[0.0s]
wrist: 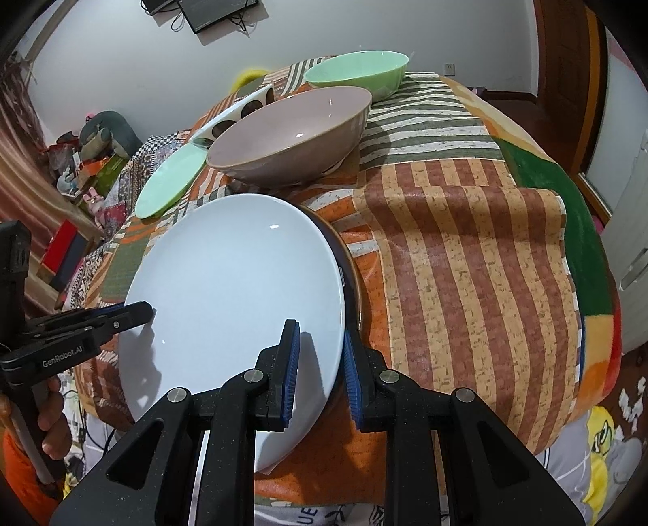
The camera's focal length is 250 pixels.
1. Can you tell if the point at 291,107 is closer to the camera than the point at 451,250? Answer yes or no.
no
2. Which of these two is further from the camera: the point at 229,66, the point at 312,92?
point at 229,66
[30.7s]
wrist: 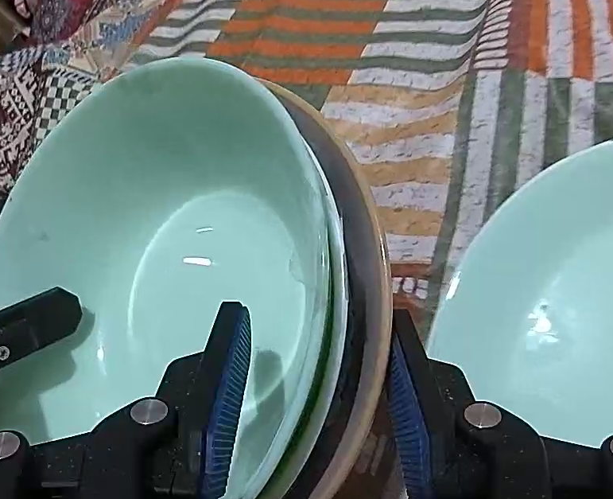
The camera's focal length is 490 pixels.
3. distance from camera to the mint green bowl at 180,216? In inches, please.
6.6
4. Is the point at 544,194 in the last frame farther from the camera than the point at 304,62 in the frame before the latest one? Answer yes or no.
no
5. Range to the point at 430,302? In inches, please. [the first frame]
5.2
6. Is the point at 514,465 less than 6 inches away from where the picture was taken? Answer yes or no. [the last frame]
yes
